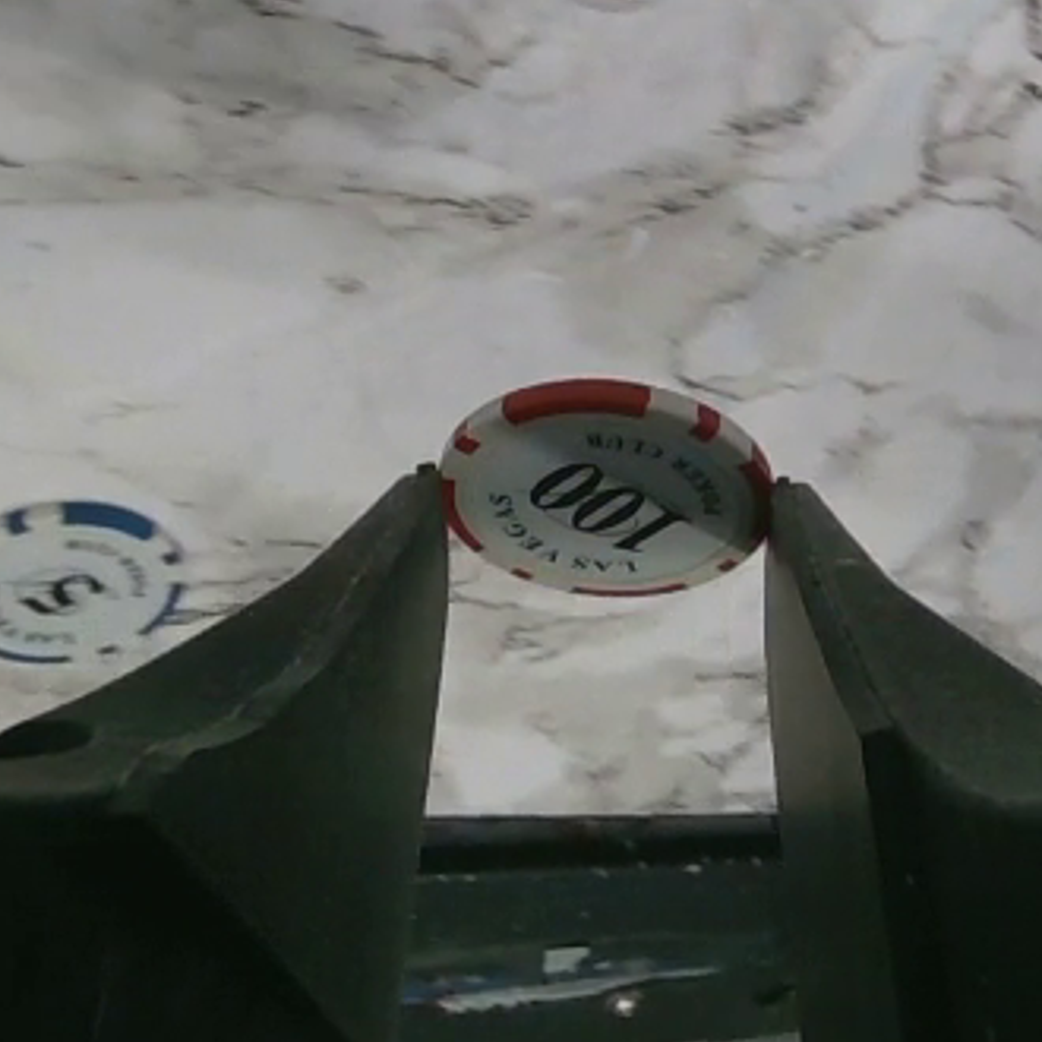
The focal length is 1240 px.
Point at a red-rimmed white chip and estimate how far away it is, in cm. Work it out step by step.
Pixel: (598, 487)
Edge pixels: (446, 487), (768, 487)
Apparent span = 768 - 446 = 322 px
Real span ~ 3.7 cm
Depth = focal length * real span / apparent span = 1240 * 3.7 / 322 = 14.2 cm
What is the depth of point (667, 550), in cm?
15.2
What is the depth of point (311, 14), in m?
0.171
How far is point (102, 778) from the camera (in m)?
0.062
